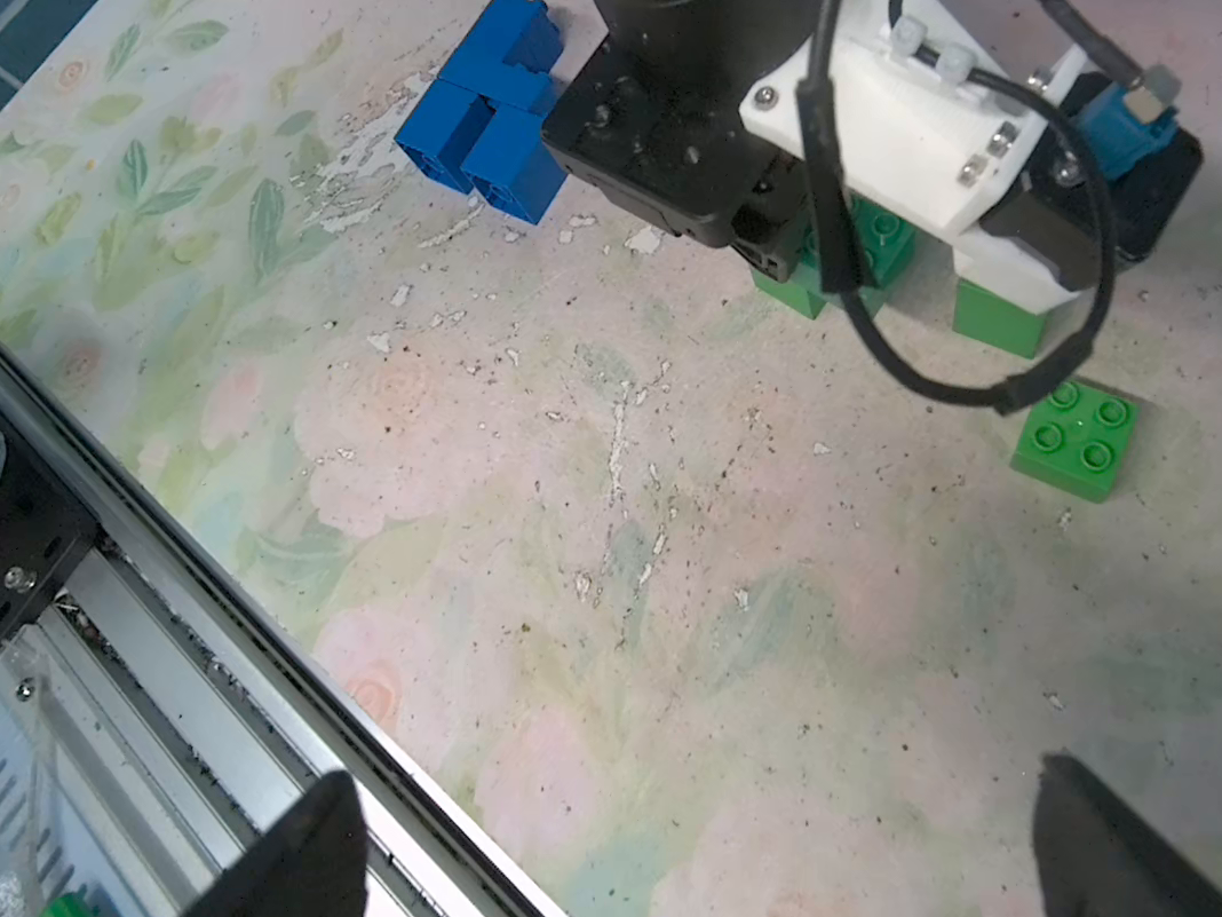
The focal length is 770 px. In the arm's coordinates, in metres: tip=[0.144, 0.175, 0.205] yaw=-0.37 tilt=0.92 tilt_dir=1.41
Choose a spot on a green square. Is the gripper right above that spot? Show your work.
Green square: at (1076, 436)
Going straight down, the gripper lands at: (838, 756)
Error right in the picture ≈ 0.090 m
Error up in the picture ≈ 0.093 m
Picture right, in the arm's axes = (cos(yaw), sin(yaw)) = (cos(-0.37), sin(-0.37)) = (0.932, -0.362)
Picture up, in the arm's axes = (-sin(yaw), cos(yaw)) = (0.362, 0.932)
Move = error right * picture right + error up * picture up = 0.090 * (0.932, -0.362) + 0.093 * (0.362, 0.932) = (0.118, 0.054) m
Goal = tip + move = (0.144, 0.175) + (0.118, 0.054) = (0.262, 0.229) m
Distance to move = sqrt(0.118^2 + 0.054^2) = 0.130 m
Lined up (within 0.02 m)? 0.130 >= 0.02, so no
